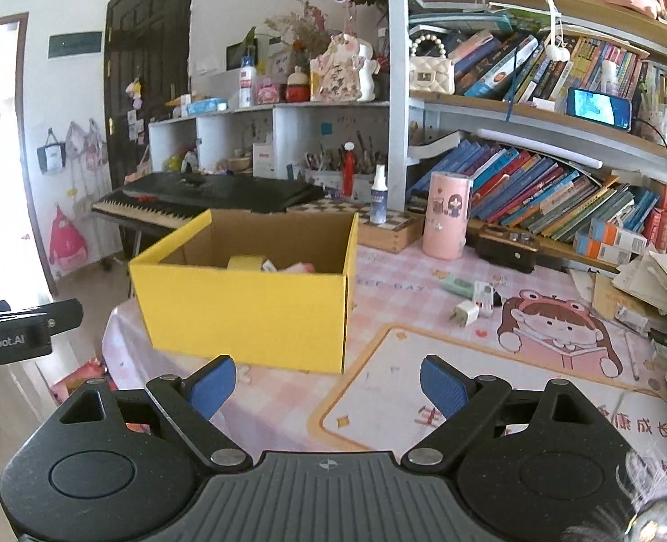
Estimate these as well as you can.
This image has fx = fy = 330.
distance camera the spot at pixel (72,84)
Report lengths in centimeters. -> 158.0 centimetres.
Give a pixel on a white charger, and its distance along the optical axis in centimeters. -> (464,312), 41.8 centimetres
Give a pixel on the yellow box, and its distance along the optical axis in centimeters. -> (248,308), 31.6 centimetres
